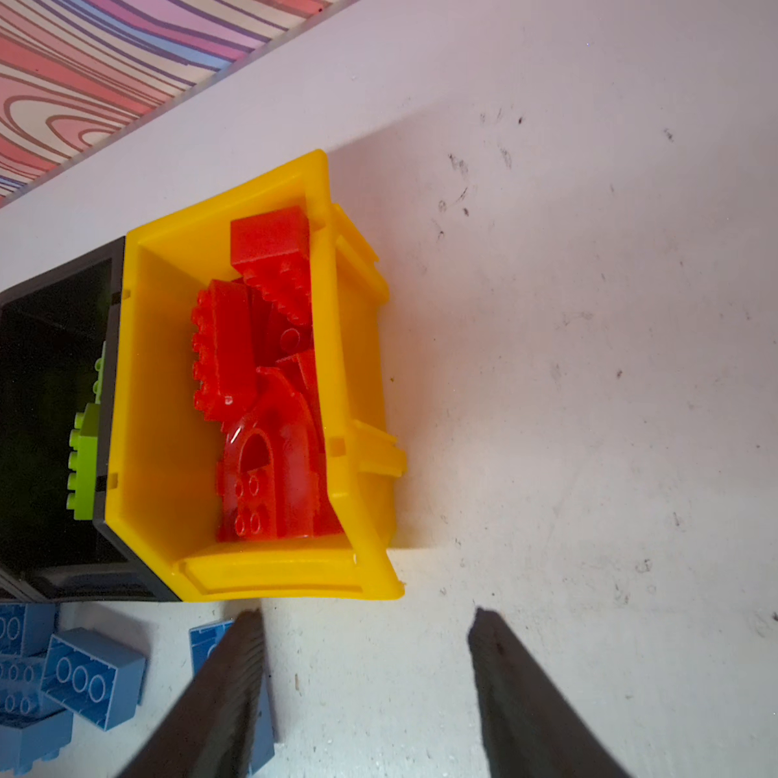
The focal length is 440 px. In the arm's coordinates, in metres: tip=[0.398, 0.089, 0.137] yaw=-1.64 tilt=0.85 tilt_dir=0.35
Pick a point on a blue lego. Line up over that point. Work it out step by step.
Blue lego: at (94, 671)
Where the gripper would land: (469, 574)
Error right in the picture ≈ -0.224 m
Error up in the picture ≈ -0.056 m
Picture right, in the arm's axes = (cos(yaw), sin(yaw)) = (cos(-1.64), sin(-1.64)) = (-0.069, -0.998)
Picture up, in the arm's axes = (-sin(yaw), cos(yaw)) = (0.998, -0.069)
Move = error right × picture right + error up × picture up = -0.224 × (-0.069, -0.998) + (-0.056) × (0.998, -0.069) = (-0.040, 0.227) m
New position = tip + move = (0.398, 0.089) + (-0.040, 0.227) = (0.358, 0.316) m
Distance to move = √((-0.040)² + 0.227²) = 0.230 m
Lined up before the move (within 0.02 m)? 0.230 ≥ 0.02, so no
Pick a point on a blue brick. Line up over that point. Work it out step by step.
Blue brick: at (3, 741)
Where the gripper would land: (469, 574)
Error right in the picture ≈ -0.281 m
Error up in the picture ≈ -0.095 m
Picture right, in the arm's axes = (cos(yaw), sin(yaw)) = (cos(-1.64), sin(-1.64)) = (-0.069, -0.998)
Picture up, in the arm's axes = (-sin(yaw), cos(yaw)) = (0.998, -0.069)
Move = error right × picture right + error up × picture up = -0.281 × (-0.069, -0.998) + (-0.095) × (0.998, -0.069) = (-0.075, 0.287) m
New position = tip + move = (0.398, 0.089) + (-0.075, 0.287) = (0.323, 0.376) m
Distance to move = √((-0.075)² + 0.287²) = 0.297 m
Lined up before the move (within 0.02 m)? 0.297 ≥ 0.02, so no
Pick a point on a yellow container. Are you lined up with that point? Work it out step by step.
Yellow container: at (163, 504)
Where the gripper would land: (469, 574)
Error right in the picture ≈ -0.136 m
Error up in the picture ≈ 0.032 m
Picture right, in the arm's axes = (cos(yaw), sin(yaw)) = (cos(-1.64), sin(-1.64)) = (-0.069, -0.998)
Picture up, in the arm's axes = (-sin(yaw), cos(yaw)) = (0.998, -0.069)
Move = error right × picture right + error up × picture up = -0.136 × (-0.069, -0.998) + 0.032 × (0.998, -0.069) = (0.041, 0.134) m
New position = tip + move = (0.398, 0.089) + (0.041, 0.134) = (0.439, 0.223) m
Distance to move = √(0.041² + 0.134²) = 0.140 m
Lined up (within 0.02 m)? 0.140 ≥ 0.02, so no
